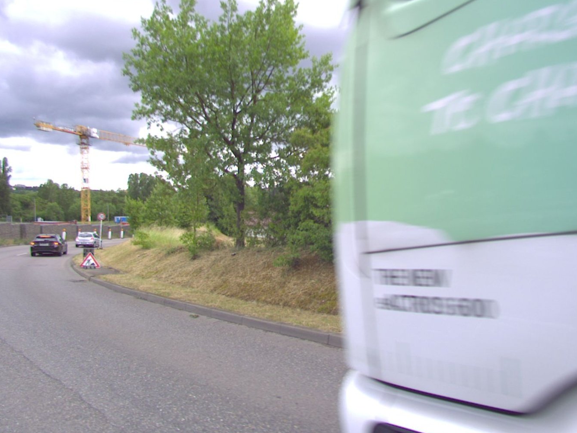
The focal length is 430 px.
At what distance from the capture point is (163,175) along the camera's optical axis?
19.0 meters

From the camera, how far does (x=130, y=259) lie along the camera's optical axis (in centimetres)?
2112

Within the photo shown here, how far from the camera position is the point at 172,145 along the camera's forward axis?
15345 mm

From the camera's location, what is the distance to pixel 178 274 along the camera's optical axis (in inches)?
541

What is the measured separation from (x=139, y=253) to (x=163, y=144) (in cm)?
842

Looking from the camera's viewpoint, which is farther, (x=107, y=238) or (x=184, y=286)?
(x=107, y=238)

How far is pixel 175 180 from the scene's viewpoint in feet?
60.5

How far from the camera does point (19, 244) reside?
43528mm

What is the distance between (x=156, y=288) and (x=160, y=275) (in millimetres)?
2101

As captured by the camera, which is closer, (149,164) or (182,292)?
(182,292)

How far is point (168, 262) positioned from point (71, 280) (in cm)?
407

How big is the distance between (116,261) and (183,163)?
7.72 meters

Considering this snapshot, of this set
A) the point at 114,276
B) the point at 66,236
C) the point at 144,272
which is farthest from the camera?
the point at 66,236

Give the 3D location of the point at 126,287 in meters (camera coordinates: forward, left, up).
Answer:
(13.13, 4.82, -2.06)

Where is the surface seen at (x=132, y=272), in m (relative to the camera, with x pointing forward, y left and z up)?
(16.85, 5.97, -2.09)

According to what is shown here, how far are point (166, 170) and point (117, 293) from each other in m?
8.41

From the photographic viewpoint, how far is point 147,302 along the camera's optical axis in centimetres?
1036

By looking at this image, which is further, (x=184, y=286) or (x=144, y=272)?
(x=144, y=272)

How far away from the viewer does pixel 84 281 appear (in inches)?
624

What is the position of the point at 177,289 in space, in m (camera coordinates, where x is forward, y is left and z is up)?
(12.46, 3.16, -2.03)

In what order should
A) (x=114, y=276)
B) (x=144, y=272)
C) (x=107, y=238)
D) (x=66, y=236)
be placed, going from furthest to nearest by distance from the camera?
(x=107, y=238)
(x=66, y=236)
(x=114, y=276)
(x=144, y=272)

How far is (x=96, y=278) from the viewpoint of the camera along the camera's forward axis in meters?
16.5

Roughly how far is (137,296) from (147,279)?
12.5 ft
